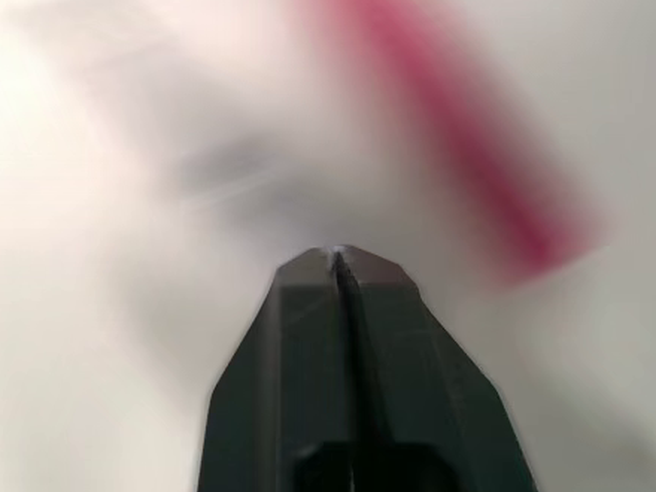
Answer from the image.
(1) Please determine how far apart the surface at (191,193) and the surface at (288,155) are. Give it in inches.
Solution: 1.1 inches
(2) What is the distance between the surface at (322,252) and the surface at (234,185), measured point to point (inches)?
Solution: 2.7 inches
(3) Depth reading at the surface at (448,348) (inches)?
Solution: 2.7 inches
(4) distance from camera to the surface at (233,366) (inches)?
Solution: 2.7 inches
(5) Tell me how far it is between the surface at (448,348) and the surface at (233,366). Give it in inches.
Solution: 1.0 inches
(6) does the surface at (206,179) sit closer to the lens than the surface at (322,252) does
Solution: no
